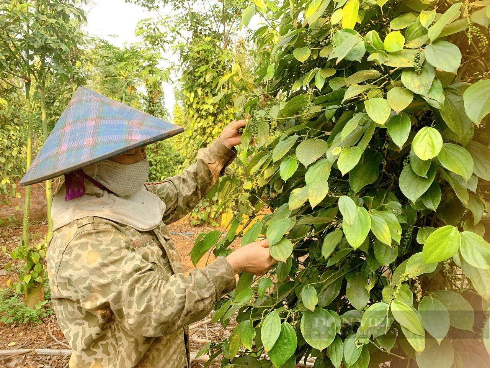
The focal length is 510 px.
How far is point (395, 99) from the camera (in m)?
0.845
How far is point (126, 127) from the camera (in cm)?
122.8
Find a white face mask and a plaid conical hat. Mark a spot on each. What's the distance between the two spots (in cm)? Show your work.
White face mask: pixel (122, 176), depth ≈ 127.8 cm
Plaid conical hat: pixel (93, 135), depth ≈ 120.8 cm
Gap across the image ≈ 11.0 cm
Depth gap = 127.8 − 120.8 = 7.0 cm
Straight-line distance = √(gap across the image² + depth gap²) = √(11.0² + 7.0²) = 13.0 cm
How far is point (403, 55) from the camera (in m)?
0.858
